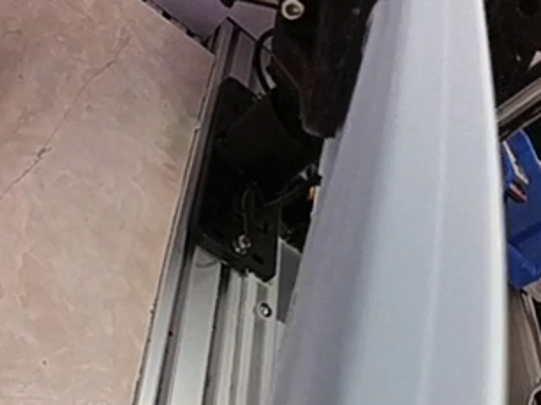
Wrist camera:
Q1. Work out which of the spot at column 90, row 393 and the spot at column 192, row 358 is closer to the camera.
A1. Looks like the spot at column 90, row 393.

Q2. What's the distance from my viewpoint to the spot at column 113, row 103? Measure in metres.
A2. Depth: 0.421 m.

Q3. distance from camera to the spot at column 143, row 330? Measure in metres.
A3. Approximately 0.330 m.

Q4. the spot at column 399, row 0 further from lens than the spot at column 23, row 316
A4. Nope

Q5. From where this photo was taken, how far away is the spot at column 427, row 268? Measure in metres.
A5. Somewhere near 0.041 m.

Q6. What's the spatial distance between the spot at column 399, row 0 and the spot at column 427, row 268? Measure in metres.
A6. Roughly 0.041 m in a straight line.

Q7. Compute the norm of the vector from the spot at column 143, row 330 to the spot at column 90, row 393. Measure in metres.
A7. approx 0.056 m

